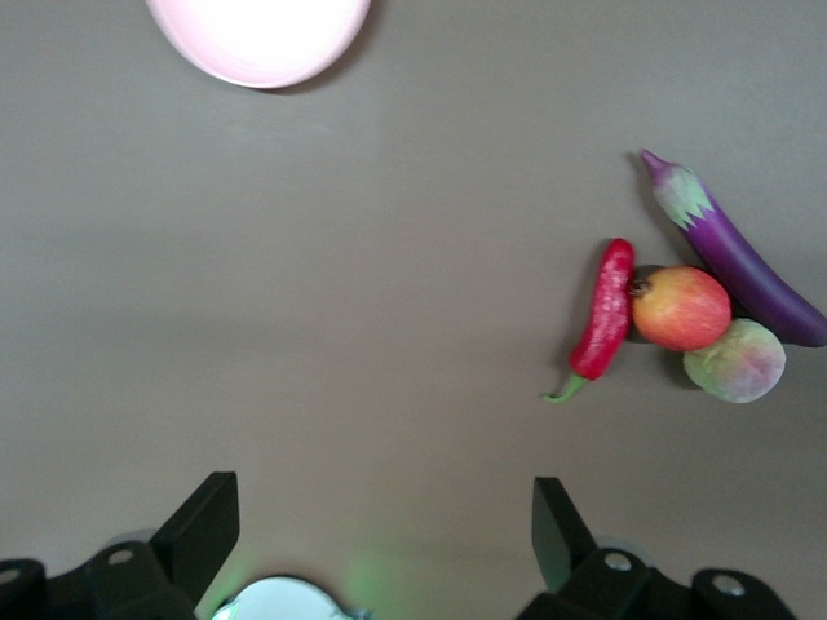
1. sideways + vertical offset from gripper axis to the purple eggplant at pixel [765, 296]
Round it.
32 cm to the right, then 5 cm up.
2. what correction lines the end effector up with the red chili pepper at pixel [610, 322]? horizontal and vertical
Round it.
19 cm to the right, then 3 cm up.
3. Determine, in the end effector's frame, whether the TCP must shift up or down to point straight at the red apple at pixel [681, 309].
Up.
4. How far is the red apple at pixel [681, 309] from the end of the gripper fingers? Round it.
35 cm.
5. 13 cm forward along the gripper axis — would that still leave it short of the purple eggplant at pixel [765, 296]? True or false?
True.
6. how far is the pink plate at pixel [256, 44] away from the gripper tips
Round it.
43 cm.
